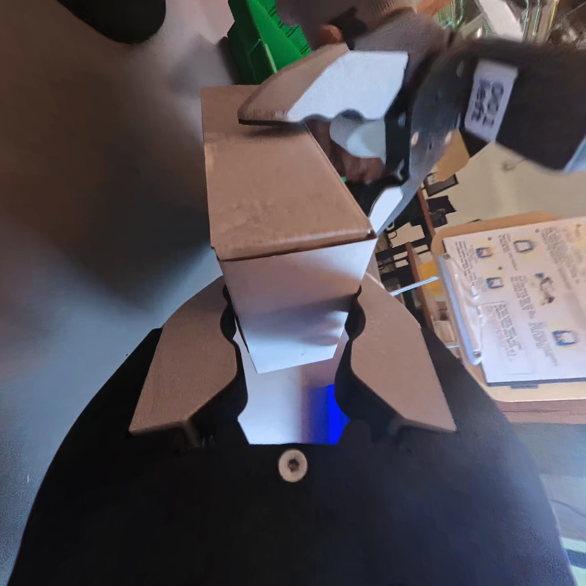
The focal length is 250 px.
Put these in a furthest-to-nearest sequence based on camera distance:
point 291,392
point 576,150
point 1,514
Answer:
point 291,392
point 576,150
point 1,514

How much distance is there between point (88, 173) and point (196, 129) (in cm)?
12.4

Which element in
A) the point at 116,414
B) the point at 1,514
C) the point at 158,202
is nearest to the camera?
the point at 116,414

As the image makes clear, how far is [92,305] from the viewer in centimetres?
13.2

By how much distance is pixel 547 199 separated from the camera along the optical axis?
3.622 metres

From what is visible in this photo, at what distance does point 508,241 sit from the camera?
47.9 centimetres

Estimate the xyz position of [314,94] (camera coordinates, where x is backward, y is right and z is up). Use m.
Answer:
(-0.110, 0.009, 0.088)

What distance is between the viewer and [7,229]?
0.113 metres

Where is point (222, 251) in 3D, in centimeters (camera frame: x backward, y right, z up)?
(-7.2, -2.1, 1.2)

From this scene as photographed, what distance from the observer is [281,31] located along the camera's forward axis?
0.352m

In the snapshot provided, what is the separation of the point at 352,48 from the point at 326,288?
108mm

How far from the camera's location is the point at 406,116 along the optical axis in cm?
14.7

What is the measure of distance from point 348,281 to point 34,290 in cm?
14.5

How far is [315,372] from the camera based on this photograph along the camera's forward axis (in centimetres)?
29.4

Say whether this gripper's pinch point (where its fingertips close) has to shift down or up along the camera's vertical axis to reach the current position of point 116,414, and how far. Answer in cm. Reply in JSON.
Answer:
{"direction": "down", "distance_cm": 3.9}

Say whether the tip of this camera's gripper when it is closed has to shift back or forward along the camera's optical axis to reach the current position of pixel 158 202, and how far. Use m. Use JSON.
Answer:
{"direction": "forward", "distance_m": 0.037}

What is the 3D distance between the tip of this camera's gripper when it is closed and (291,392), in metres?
0.151

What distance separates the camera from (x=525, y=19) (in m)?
3.297

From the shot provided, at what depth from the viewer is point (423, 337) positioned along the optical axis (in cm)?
8.6

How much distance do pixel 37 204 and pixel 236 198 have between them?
0.118m

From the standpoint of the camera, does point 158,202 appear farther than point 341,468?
Yes

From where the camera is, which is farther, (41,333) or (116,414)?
(41,333)

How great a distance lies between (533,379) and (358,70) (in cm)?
52.5

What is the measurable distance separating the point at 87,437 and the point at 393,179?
217 millimetres

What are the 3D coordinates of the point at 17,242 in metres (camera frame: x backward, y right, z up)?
(-0.116, -0.129, 0.024)

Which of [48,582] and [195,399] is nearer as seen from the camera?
[48,582]

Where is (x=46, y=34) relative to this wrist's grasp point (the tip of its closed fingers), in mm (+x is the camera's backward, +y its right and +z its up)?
(-4, -148, 148)
